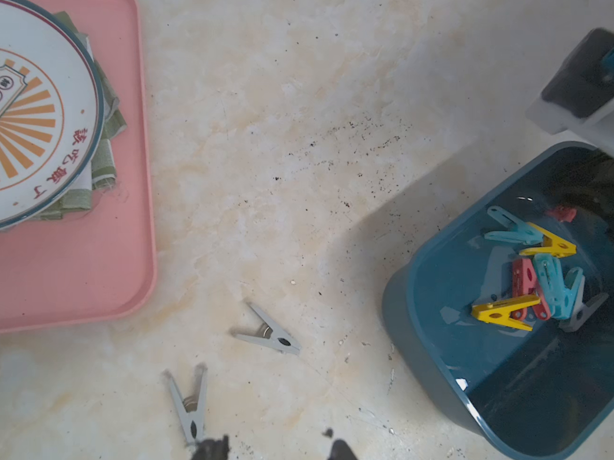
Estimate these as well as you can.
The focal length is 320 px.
In Hebrew reading order, which of the teal-blue clothespin at (522, 234) or the grey clothespin at (274, 338) would be read last?
the grey clothespin
Which of the teal-blue clothespin at (522, 234) or the grey clothespin at (274, 338) would a right-to-left scan of the image pass over first?
the teal-blue clothespin
In image coordinates where y increases downward, which object has the smaller y value: the grey clothespin at (274, 338) or the teal-blue clothespin at (522, 234)?
the teal-blue clothespin
Trimming the picture strip by strip from its bottom, does the grey clothespin at (274, 338) survive longer than the teal-blue clothespin at (522, 234)?
no
